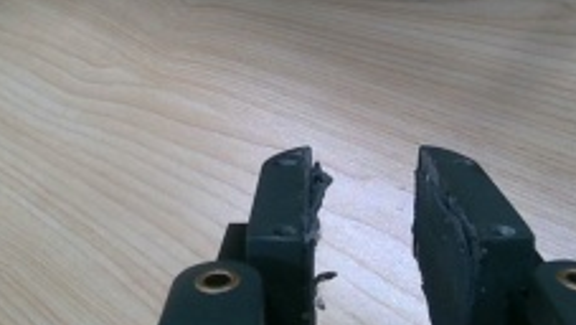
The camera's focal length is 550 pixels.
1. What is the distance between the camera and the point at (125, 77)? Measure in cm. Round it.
around 28 centimetres
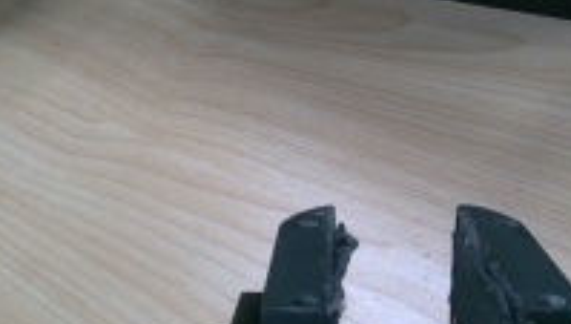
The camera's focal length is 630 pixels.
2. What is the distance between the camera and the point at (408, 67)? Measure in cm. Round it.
around 24 centimetres
